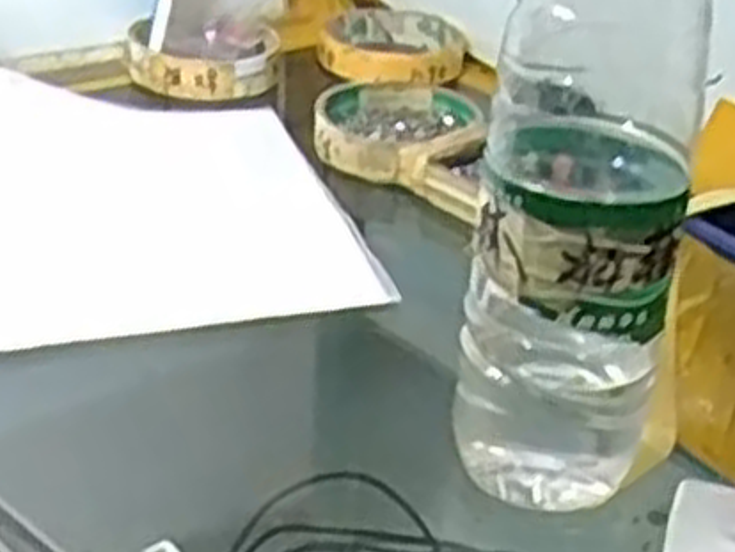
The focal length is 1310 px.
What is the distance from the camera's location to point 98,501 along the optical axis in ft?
2.22

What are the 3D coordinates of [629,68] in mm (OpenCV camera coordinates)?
(82, -65, 404)

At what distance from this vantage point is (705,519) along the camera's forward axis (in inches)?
15.18

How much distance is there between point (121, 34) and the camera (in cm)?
77.2

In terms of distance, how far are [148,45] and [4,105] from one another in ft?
0.41

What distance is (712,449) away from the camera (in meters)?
0.44

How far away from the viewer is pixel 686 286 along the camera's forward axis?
44.5 centimetres

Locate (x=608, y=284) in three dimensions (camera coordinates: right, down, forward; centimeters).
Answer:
(7.1, 0.3, 38.0)

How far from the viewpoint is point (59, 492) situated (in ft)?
2.20

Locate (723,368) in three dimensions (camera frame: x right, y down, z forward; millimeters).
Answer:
(121, 31, 435)

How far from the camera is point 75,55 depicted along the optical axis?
77.0 cm

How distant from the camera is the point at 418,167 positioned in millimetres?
641

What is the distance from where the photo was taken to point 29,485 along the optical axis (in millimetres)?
662
